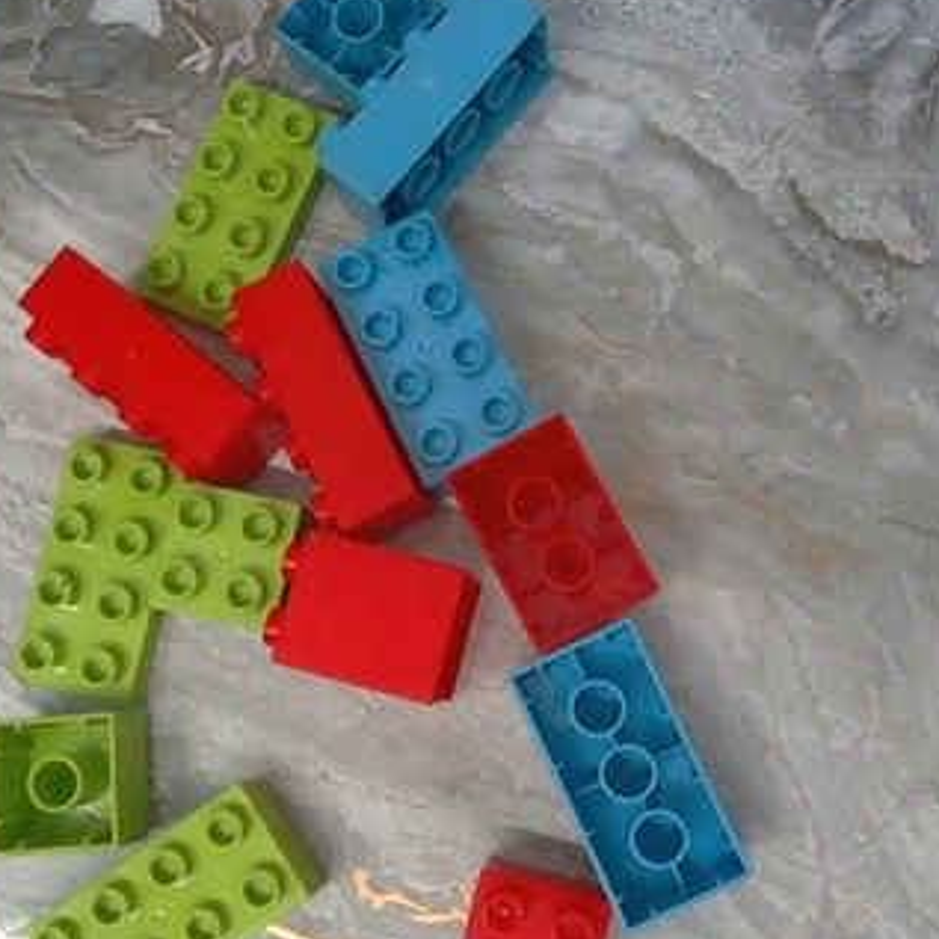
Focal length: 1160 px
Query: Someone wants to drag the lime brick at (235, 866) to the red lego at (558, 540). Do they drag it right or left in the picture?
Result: right
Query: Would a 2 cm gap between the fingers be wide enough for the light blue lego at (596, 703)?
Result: no
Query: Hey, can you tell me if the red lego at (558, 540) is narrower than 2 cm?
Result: no
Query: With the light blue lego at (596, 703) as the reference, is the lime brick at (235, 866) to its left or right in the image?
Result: left
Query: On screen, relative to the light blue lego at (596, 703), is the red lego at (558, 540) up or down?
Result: up
